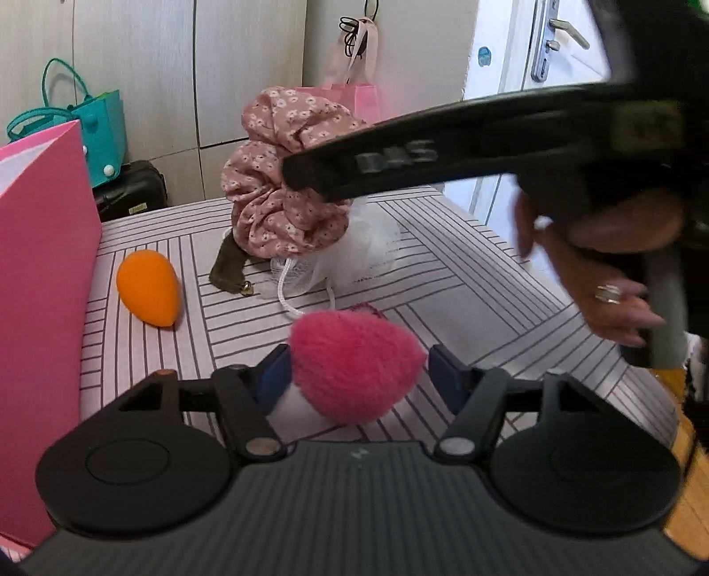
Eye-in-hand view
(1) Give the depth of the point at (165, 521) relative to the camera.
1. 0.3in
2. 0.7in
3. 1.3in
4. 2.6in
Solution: 3. 1.3in
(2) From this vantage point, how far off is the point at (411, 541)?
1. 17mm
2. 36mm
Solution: 2. 36mm
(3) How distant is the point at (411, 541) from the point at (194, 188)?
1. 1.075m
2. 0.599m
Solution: 1. 1.075m
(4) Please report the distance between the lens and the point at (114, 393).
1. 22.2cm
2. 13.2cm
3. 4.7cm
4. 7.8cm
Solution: 2. 13.2cm
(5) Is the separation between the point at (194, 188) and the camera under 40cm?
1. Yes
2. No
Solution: 2. No
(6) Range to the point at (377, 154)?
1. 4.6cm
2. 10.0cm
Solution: 2. 10.0cm
